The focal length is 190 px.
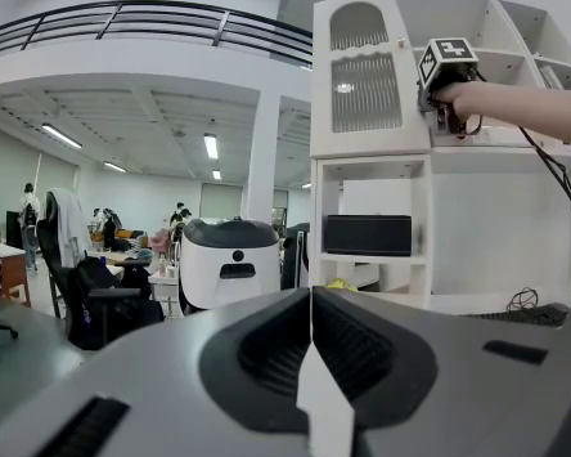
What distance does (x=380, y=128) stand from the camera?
39.2cm

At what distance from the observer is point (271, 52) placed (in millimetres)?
1811

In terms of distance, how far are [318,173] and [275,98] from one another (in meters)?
1.685

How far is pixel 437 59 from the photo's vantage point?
0.549 ft

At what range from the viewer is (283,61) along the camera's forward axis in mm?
1933

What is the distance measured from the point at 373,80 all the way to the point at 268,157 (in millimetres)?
1450

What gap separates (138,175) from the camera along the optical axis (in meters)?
4.930

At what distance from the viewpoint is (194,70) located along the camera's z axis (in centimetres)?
144.6

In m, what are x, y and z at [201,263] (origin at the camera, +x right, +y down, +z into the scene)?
(-0.389, 0.166, 0.890)

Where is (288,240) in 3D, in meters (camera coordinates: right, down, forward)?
(0.024, 0.089, 1.486)

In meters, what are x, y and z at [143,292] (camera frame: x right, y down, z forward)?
(-1.254, 0.599, 1.554)

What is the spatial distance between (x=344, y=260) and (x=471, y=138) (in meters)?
0.440

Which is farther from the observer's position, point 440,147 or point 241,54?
point 241,54

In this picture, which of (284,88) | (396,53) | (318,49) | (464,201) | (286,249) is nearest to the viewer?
(396,53)

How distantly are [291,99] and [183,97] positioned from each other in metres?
1.508

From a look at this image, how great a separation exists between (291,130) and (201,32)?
189.2 cm

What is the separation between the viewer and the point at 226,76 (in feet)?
5.051

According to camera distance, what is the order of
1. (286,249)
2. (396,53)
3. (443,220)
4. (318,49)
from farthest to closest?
(286,249)
(443,220)
(318,49)
(396,53)

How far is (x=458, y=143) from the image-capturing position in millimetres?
322

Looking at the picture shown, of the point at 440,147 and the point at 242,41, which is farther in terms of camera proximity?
the point at 242,41

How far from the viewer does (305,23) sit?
7.460 feet

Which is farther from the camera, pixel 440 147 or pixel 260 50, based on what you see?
pixel 260 50

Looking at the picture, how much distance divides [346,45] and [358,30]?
7.9 cm
